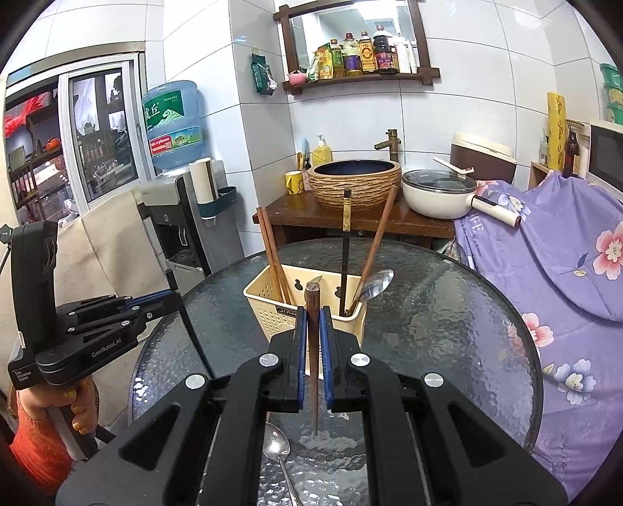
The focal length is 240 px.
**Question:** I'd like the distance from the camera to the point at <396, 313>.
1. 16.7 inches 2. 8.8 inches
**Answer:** 1. 16.7 inches

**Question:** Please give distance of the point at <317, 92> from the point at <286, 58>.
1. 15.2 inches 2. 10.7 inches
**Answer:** 2. 10.7 inches

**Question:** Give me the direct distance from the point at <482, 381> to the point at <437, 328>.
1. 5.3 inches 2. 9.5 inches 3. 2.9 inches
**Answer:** 1. 5.3 inches

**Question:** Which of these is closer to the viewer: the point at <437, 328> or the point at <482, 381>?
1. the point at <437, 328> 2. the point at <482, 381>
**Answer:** 2. the point at <482, 381>

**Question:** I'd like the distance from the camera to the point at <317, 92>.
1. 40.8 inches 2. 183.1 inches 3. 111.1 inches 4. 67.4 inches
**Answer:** 1. 40.8 inches

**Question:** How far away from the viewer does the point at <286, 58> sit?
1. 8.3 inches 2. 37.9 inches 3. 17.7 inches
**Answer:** 2. 37.9 inches

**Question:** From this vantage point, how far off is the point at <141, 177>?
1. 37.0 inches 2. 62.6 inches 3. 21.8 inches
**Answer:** 1. 37.0 inches

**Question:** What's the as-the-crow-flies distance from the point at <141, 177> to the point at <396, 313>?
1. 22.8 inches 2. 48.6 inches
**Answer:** 2. 48.6 inches

